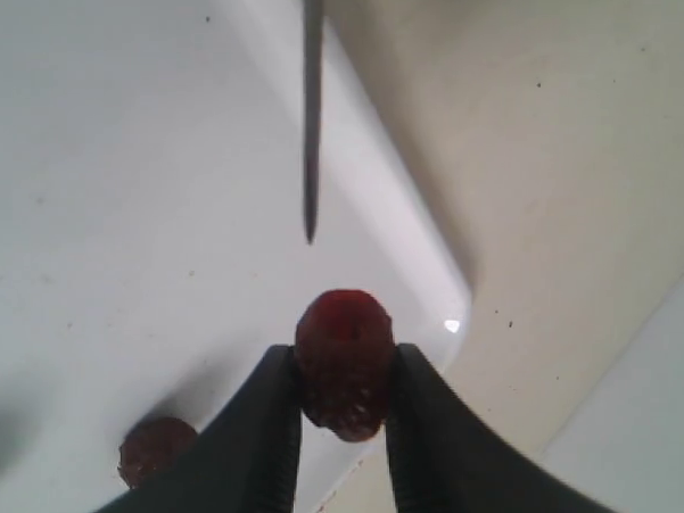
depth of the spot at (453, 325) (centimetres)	24.9
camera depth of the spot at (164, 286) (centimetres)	15.9
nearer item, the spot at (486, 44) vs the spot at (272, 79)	spot at (272, 79)
